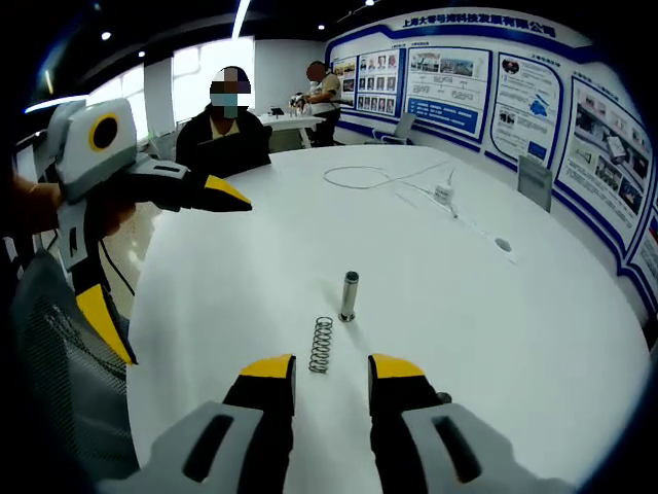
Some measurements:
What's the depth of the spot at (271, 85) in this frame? Around 3.387 m.
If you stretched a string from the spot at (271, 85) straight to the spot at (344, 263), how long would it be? roughly 4.889 m
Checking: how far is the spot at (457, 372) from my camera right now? It's roughly 0.158 m from the lens.
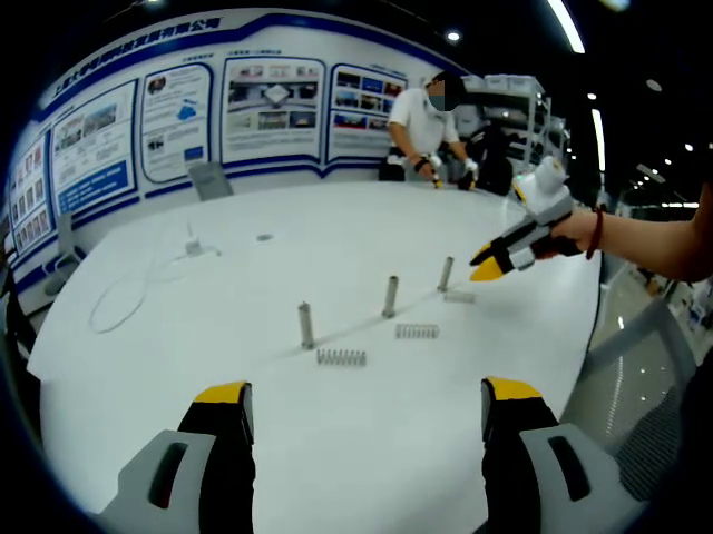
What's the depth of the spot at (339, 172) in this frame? Around 2.338 m.
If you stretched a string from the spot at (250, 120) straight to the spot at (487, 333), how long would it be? roughly 2.257 m
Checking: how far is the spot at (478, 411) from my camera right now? It's roughly 0.188 m from the lens.
